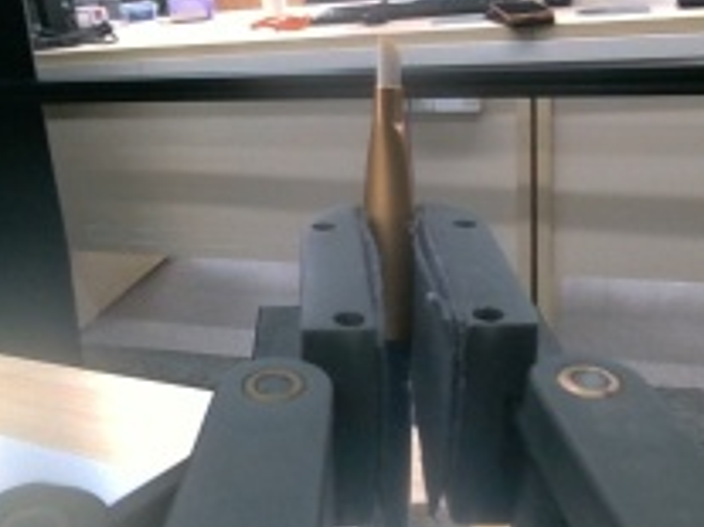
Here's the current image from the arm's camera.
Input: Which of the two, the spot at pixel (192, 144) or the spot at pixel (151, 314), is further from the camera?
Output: The spot at pixel (151, 314)
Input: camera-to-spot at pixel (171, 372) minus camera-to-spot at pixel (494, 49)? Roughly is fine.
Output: 0.5 m
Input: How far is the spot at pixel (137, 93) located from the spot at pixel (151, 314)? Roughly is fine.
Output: 1.0 m
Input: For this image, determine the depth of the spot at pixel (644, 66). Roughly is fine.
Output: 0.9 m
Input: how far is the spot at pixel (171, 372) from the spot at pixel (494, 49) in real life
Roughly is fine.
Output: 1.1 m
